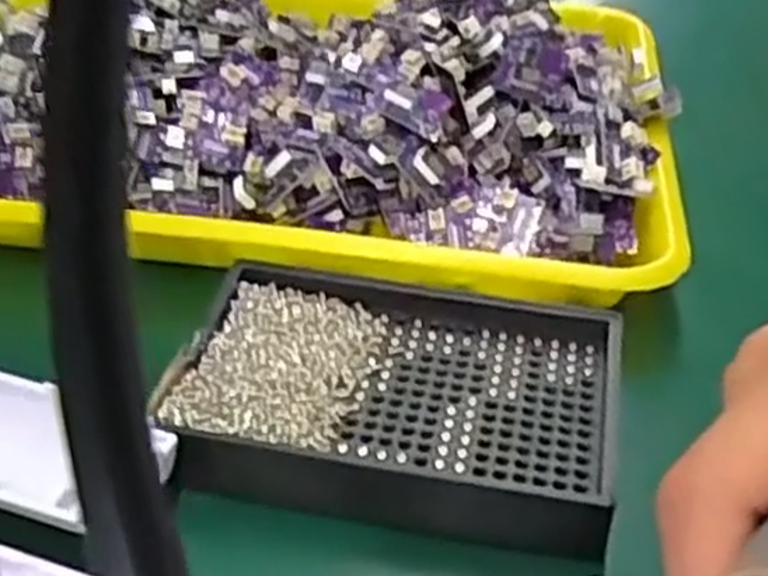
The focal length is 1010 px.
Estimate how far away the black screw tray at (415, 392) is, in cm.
32.6
